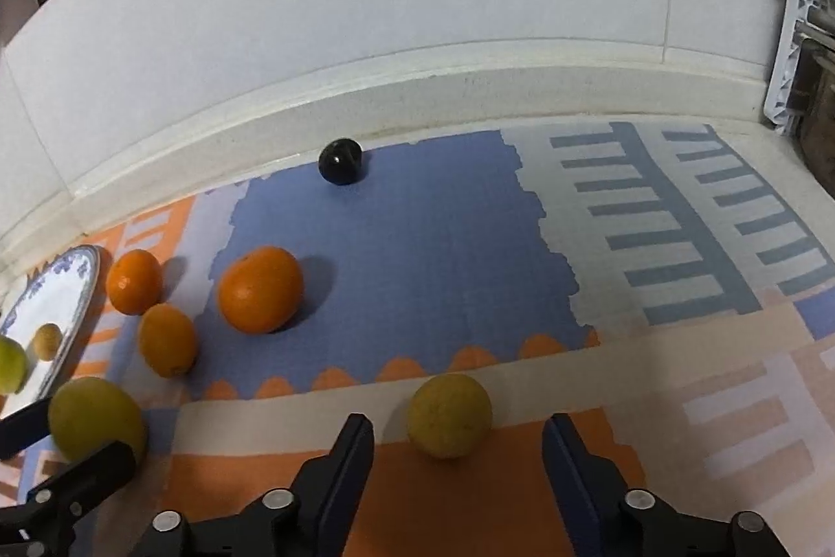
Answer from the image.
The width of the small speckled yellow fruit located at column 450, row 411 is 0.025 m.
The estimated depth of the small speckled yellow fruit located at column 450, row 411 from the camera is 0.117 m.
